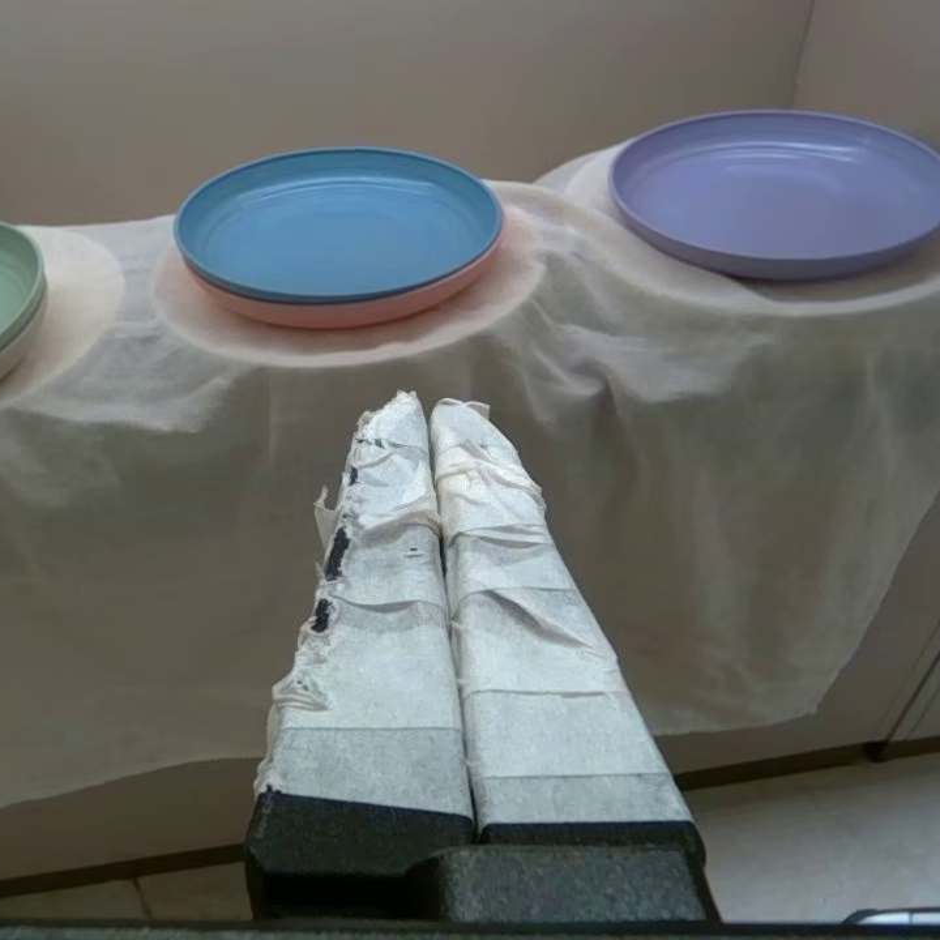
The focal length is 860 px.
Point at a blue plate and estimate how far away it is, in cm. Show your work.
Position in the image: (323, 226)
Edge pixels: (175, 234), (501, 217)
Apparent size = √((501 - 175)² + (234 - 217)²) = 326 px
Physical size ≈ 19.4 cm
Depth = focal length · physical size / apparent size = 860 · 19.4 / 326 = 51.2 cm
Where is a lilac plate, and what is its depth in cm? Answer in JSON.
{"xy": [776, 193], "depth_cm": 53.9}
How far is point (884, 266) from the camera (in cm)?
46.4
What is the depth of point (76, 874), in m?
0.722
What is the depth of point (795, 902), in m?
0.682
